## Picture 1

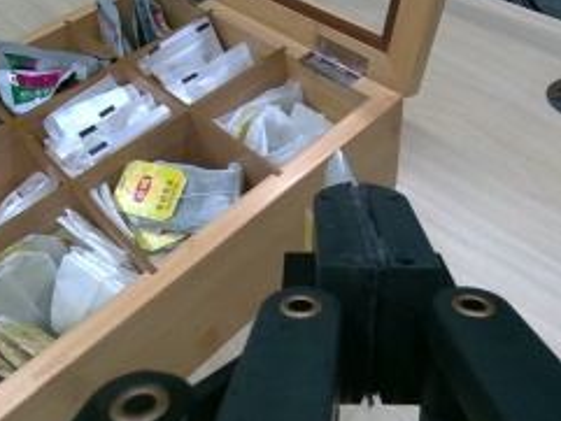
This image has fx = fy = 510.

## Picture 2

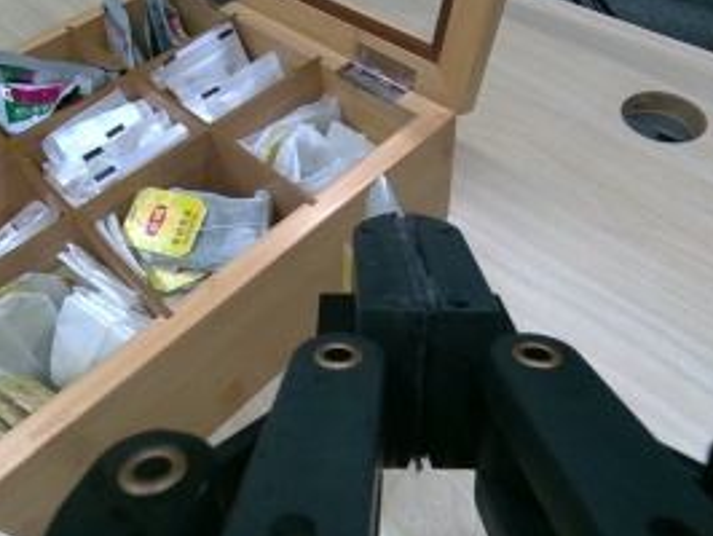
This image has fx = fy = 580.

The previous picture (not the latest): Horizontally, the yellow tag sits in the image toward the left.
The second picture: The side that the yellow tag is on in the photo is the left.
